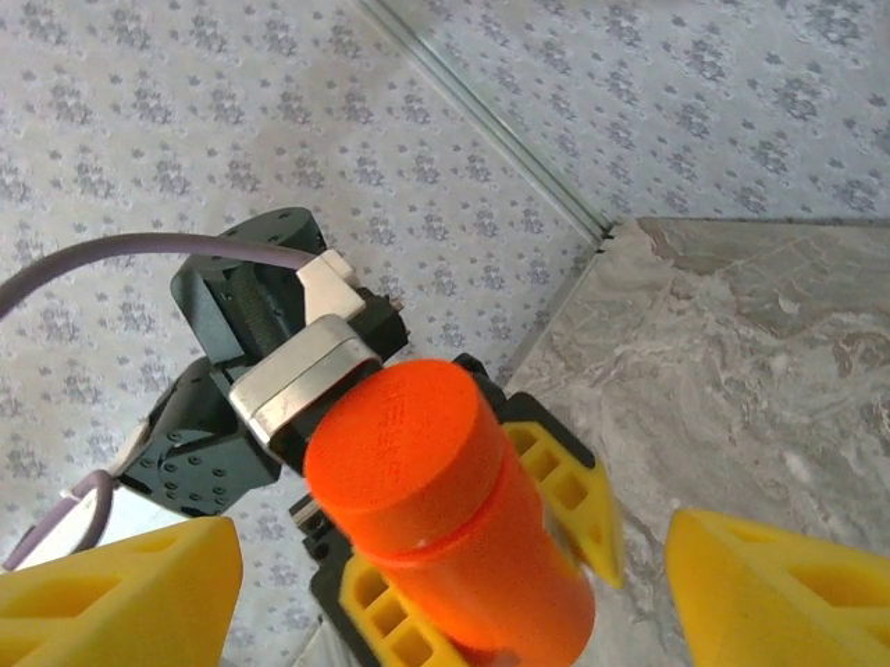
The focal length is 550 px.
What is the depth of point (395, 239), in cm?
82.1
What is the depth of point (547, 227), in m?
0.917
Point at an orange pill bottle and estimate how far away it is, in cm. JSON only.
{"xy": [412, 468], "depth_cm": 12.4}
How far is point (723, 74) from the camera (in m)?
0.502
